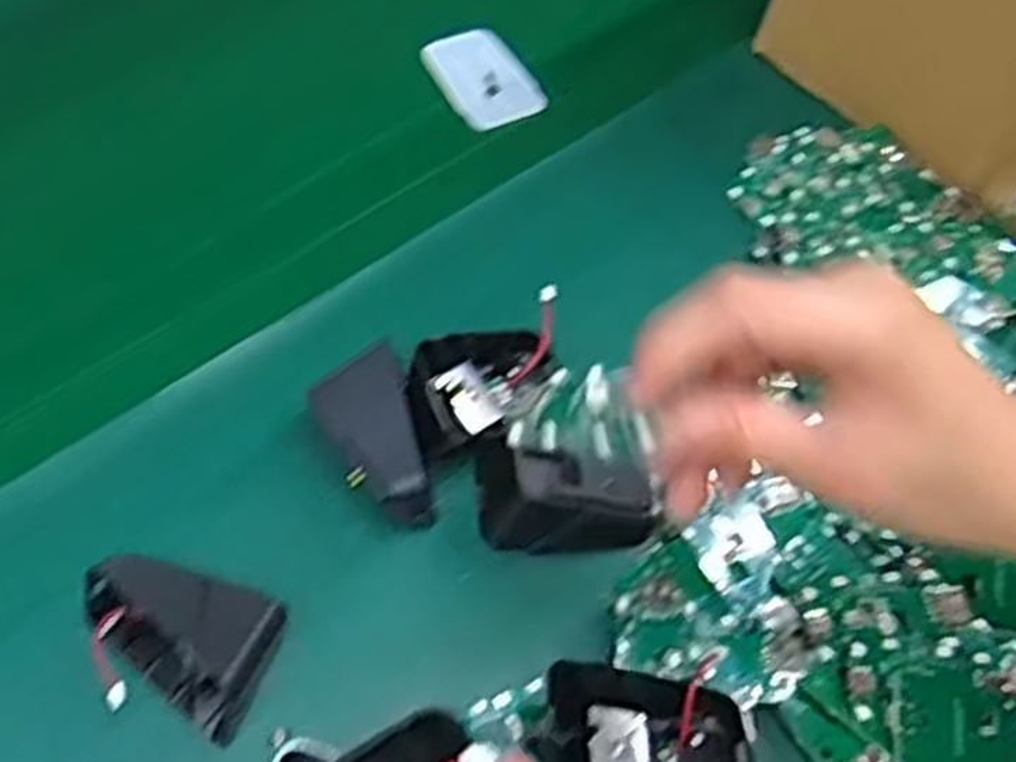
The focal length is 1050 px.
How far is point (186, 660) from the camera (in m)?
0.343
